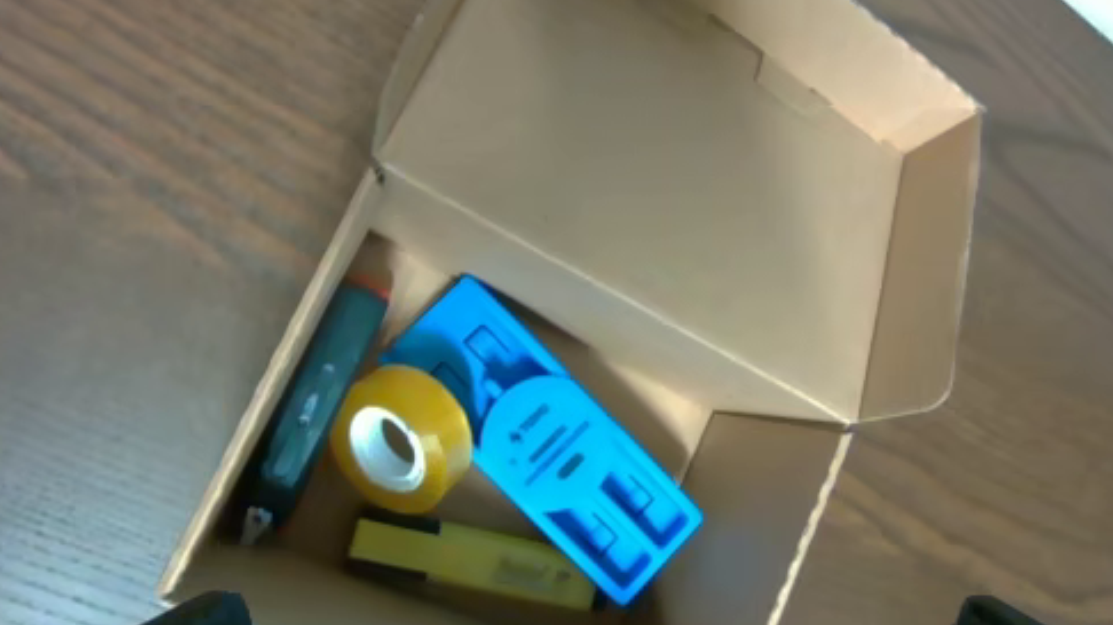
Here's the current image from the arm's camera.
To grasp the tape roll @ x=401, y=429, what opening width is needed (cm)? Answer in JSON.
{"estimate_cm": 5.2}

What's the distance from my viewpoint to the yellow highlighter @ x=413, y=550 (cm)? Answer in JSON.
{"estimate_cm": 30.2}

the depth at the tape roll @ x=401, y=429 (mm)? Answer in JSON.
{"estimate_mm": 283}

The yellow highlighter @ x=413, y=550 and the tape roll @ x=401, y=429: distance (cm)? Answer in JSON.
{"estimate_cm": 5.4}

